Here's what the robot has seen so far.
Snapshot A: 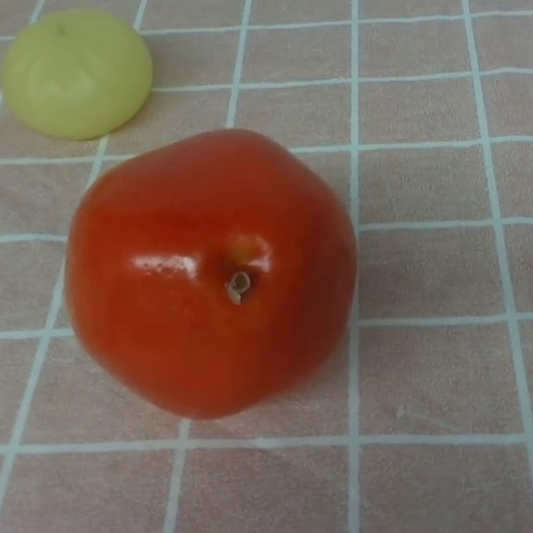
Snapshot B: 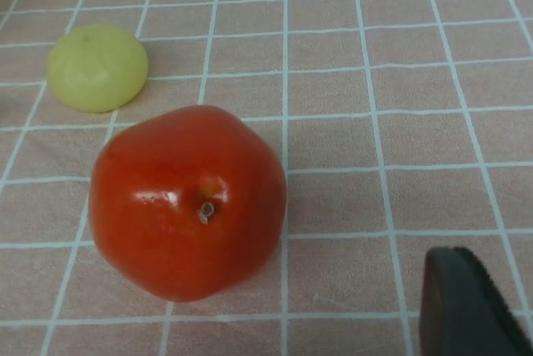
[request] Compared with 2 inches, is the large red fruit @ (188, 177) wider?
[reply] yes
